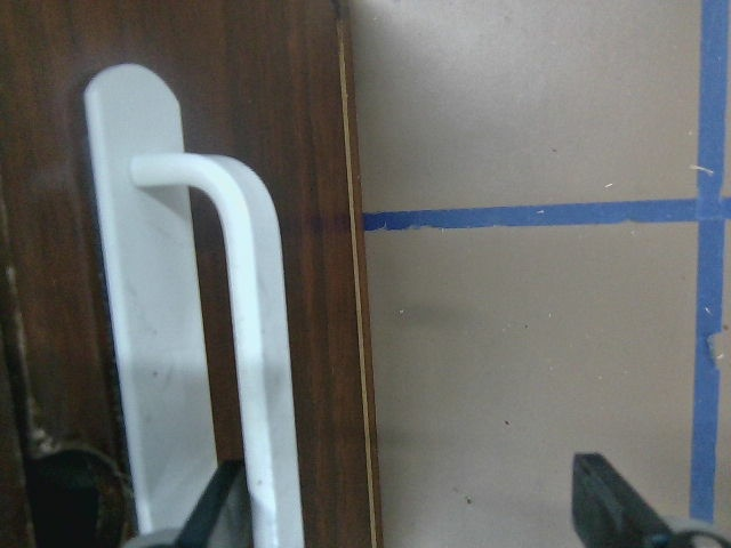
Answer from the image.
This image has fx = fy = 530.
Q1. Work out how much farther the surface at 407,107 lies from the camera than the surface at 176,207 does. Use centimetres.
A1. 12.3

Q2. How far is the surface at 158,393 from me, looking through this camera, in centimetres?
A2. 13.7

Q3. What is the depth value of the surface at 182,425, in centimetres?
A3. 14.4

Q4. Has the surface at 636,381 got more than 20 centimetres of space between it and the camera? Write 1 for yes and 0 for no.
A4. 1

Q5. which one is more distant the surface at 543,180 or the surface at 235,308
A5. surface at 543,180

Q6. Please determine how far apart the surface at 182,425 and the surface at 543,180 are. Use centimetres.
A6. 18.8

